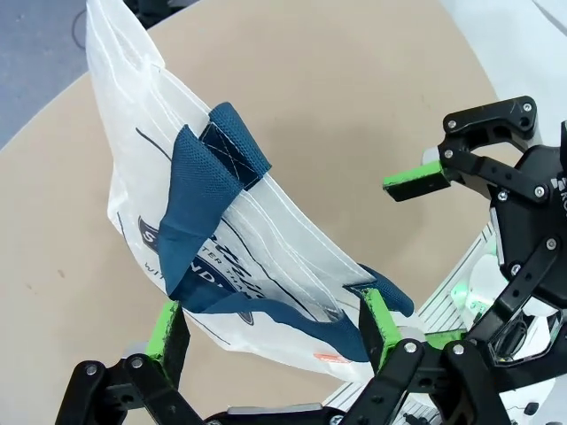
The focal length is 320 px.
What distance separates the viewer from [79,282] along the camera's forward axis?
0.35 meters

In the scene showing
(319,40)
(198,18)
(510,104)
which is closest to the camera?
(510,104)

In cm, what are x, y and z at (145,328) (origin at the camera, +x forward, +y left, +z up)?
(38.2, 19.2, -13.4)

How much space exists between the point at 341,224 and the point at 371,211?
0.06 metres

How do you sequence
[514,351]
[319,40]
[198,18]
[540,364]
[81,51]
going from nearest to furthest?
1. [540,364]
2. [198,18]
3. [319,40]
4. [514,351]
5. [81,51]

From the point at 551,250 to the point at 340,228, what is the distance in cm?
36.2

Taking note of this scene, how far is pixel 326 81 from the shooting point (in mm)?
438

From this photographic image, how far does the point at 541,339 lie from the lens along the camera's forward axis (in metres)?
0.84

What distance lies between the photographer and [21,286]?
323 millimetres

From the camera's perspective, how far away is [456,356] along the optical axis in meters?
0.09

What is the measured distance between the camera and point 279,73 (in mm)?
415

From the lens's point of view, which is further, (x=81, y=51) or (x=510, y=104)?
(x=81, y=51)

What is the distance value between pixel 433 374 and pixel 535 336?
111.8 cm

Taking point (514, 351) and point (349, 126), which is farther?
point (514, 351)

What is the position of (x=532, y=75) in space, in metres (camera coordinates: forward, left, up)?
(0.476, -0.510, 0.320)

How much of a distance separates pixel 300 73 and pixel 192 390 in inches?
18.95

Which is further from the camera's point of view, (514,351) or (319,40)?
(514,351)

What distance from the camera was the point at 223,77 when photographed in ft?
1.28

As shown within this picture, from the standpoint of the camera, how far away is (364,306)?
0.14m

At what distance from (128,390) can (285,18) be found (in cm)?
49.4

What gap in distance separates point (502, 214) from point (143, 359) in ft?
0.51

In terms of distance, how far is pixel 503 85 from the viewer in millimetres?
550

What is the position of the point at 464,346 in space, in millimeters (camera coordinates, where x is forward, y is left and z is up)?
(95, -61, -41)
